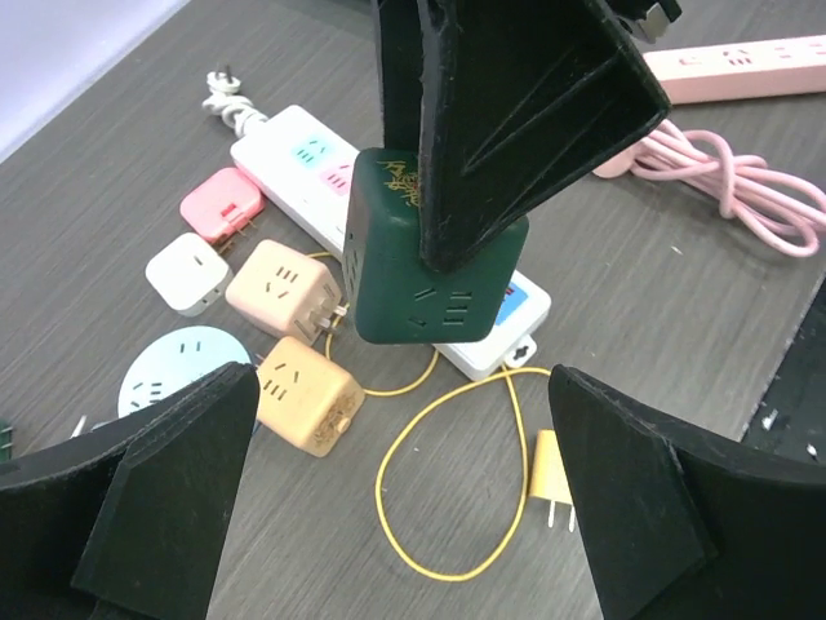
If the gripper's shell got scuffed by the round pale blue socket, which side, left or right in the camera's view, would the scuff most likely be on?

left

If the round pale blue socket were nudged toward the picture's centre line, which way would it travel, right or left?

right

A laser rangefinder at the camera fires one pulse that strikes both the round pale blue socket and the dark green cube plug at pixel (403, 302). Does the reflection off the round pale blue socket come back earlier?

no

